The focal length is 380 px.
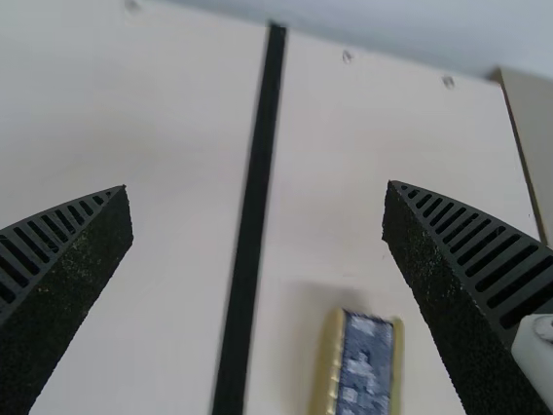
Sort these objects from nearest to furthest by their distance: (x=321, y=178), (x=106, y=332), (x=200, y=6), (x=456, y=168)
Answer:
1. (x=106, y=332)
2. (x=321, y=178)
3. (x=456, y=168)
4. (x=200, y=6)

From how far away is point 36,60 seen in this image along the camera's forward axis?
38.9 cm

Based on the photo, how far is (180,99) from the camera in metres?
0.398

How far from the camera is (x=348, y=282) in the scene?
34.4cm

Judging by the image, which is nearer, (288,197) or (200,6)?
(288,197)

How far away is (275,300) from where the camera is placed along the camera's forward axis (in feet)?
1.070

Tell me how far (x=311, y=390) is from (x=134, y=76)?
34.8 cm

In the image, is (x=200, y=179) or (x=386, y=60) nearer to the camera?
(x=200, y=179)

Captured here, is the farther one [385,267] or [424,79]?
[424,79]

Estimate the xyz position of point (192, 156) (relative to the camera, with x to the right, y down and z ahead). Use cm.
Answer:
(-8.2, -5.0, 37.2)

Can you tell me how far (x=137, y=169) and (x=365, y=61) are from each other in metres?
0.304

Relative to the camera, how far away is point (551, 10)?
17.57 inches

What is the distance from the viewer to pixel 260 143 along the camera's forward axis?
0.390 meters

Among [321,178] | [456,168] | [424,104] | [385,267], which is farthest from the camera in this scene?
[424,104]

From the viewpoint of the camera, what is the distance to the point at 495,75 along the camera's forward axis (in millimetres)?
530

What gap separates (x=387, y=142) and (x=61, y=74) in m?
0.351

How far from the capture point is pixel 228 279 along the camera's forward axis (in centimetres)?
32.7

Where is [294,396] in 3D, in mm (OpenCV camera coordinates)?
(14, 147, 300)

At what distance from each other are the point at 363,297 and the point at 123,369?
0.666 ft

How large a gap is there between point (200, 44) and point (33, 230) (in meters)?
0.397

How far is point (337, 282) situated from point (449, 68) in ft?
1.232

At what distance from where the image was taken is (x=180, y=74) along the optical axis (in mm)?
413

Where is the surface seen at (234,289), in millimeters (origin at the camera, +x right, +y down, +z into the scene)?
(-35, 69, 324)
